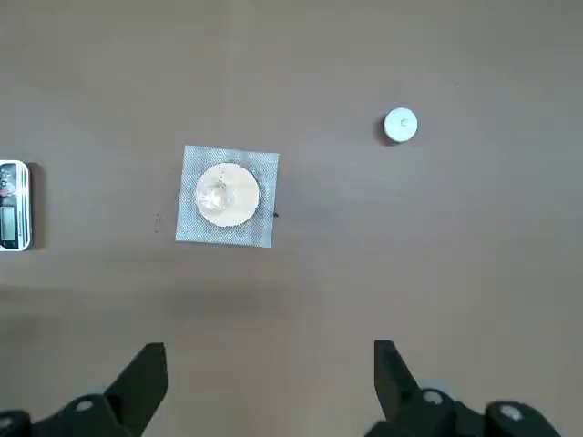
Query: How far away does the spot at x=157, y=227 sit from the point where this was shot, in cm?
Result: about 59.7 cm
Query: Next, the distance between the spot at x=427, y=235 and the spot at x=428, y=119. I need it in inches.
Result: about 7.7 in
